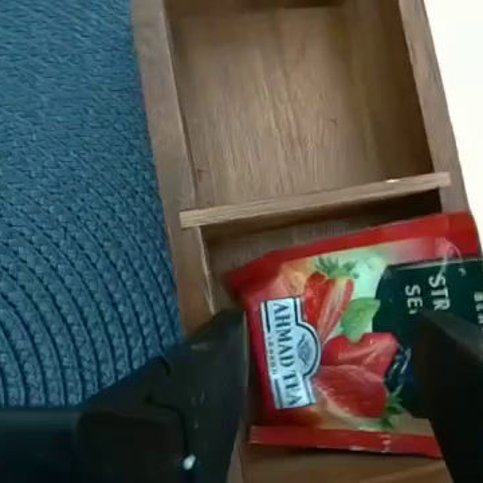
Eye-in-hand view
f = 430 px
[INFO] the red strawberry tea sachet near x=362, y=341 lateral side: Right.
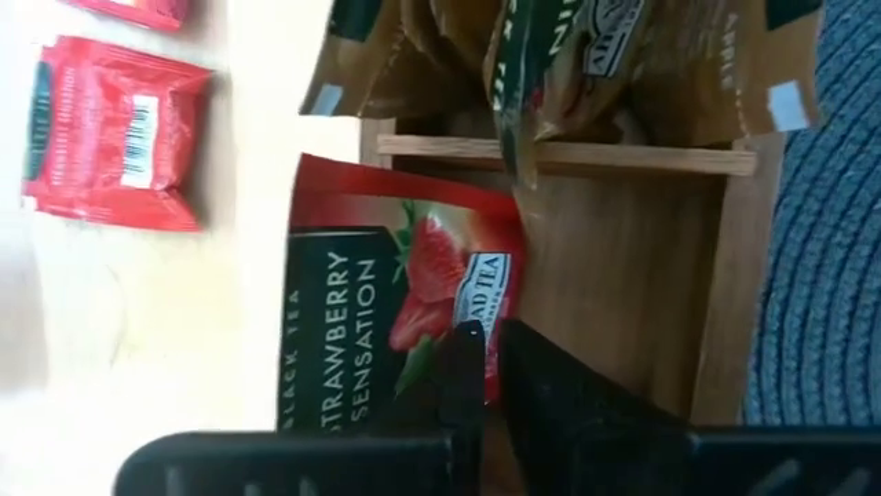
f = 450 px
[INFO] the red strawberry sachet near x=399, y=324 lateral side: Left.
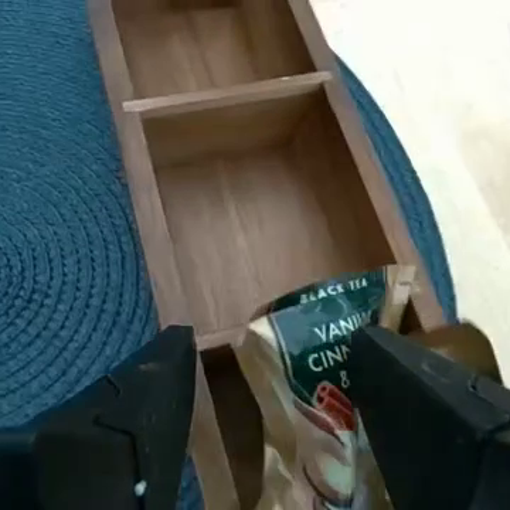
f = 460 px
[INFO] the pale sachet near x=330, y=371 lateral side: Right.
